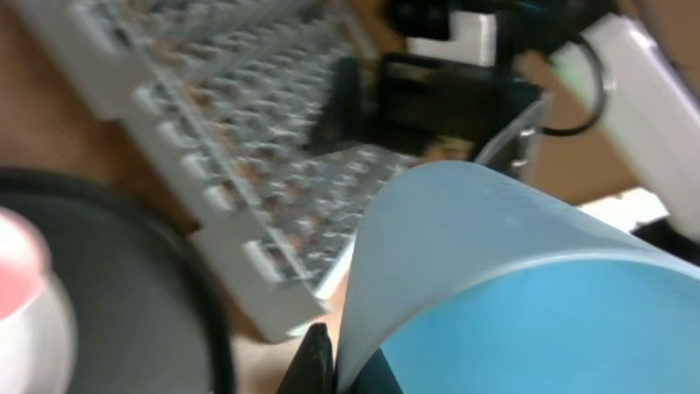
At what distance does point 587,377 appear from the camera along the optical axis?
0.12 meters

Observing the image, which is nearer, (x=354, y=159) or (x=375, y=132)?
(x=375, y=132)

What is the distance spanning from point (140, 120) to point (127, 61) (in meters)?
0.06

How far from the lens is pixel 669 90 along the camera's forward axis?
0.999ft

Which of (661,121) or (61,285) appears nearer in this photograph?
(661,121)

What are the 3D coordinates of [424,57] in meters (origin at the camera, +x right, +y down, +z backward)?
(0.050, -0.094, -0.297)

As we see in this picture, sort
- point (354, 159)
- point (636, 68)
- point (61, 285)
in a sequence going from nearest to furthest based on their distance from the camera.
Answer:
1. point (636, 68)
2. point (61, 285)
3. point (354, 159)

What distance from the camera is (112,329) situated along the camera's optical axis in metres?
0.39

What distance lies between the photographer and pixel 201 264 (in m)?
0.47

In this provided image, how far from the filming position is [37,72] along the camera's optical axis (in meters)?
0.43

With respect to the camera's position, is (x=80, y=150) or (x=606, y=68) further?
(x=80, y=150)

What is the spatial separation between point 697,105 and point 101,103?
0.52 metres

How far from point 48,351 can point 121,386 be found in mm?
72

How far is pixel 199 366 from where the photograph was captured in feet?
1.46

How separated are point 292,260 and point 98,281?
0.597ft

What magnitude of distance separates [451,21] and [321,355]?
24.5 cm

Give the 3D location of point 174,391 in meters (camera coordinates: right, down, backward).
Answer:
(-0.167, 0.185, -0.418)

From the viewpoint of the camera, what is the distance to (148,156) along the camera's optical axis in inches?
19.23

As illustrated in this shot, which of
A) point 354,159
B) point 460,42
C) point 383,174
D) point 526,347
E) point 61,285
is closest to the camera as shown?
point 526,347

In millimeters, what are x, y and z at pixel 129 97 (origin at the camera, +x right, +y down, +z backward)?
(-221, -100, -435)

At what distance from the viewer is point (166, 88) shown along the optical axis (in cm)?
42.1

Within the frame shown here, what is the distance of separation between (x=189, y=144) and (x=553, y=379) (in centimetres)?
40.4

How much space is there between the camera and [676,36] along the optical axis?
636 millimetres
